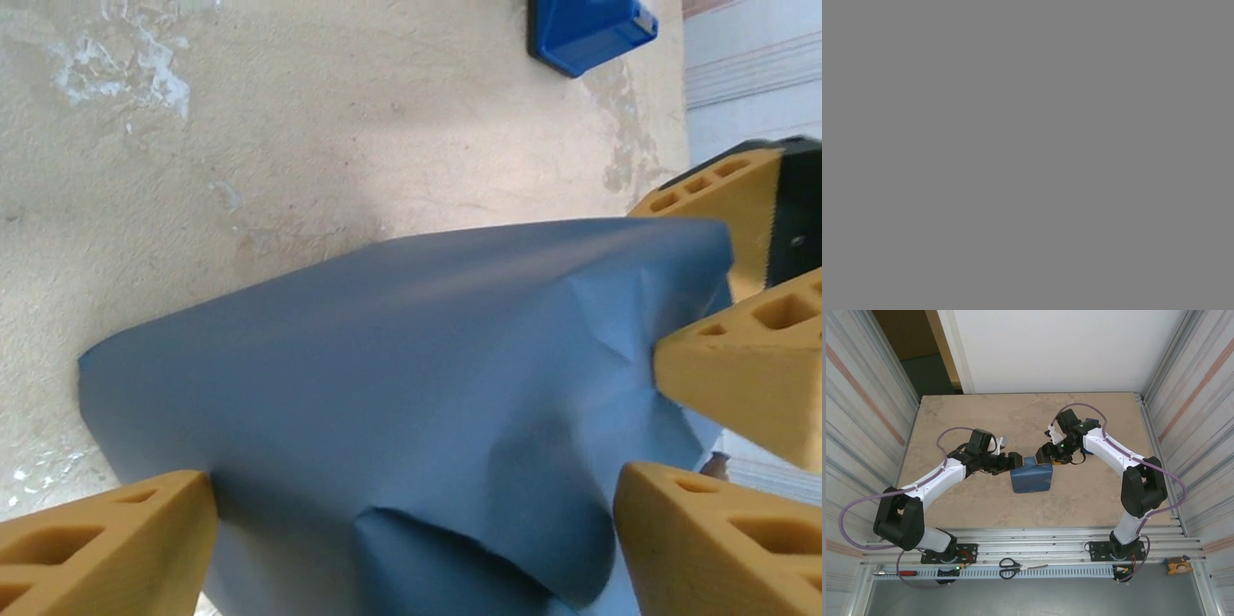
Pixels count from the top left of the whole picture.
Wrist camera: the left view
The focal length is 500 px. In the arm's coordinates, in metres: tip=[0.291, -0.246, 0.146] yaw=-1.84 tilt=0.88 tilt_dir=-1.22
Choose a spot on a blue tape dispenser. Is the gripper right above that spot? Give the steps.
Blue tape dispenser: at (590, 28)
Spot straight below the gripper: (410, 487)
Gap right in the image ≈ 0.235 m
Gap up in the image ≈ 0.213 m
Image right, in the arm's axes = (cos(yaw), sin(yaw)) = (cos(-1.84), sin(-1.84)) = (-0.266, -0.964)
Image up, in the arm's axes = (-sin(yaw), cos(yaw)) = (0.964, -0.266)
Move = gap right × image right + gap up × image up = 0.235 × (-0.266, -0.964) + 0.213 × (0.964, -0.266) = (0.143, -0.283) m
Target = tip + move = (0.291, -0.246) + (0.143, -0.283) = (0.434, -0.529) m
Length of the move = √(0.143² + (-0.283)²) = 0.317 m
Lined up (within 0.02 m)? 0.317 ≥ 0.02, so no
